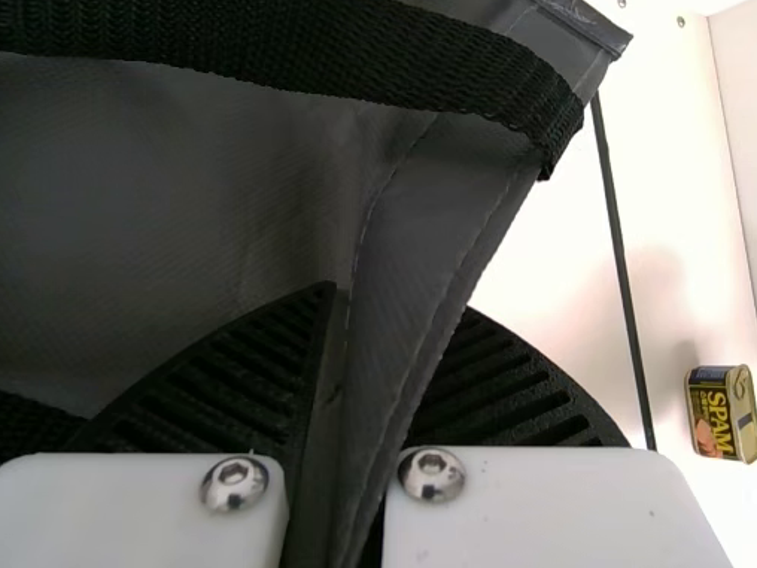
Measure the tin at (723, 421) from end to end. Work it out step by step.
Real span ≈ 9.4 cm
Endpoints: (716, 367), (729, 460)
Span in pixels = sqrt((729 - 716)^2 + (460 - 367)^2) = 94 px
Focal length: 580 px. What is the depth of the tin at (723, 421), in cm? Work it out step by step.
Distance from the camera = focal length * real span / span in pixels = 580 * 9.4 / 94 = 58.0 cm
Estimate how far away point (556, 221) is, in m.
0.518
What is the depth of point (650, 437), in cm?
56.9
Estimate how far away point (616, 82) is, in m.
0.604
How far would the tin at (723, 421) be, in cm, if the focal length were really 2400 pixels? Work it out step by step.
Distance from the camera = focal length * real span / span in pixels = 2400 * 9.4 / 94 = 240.0 cm
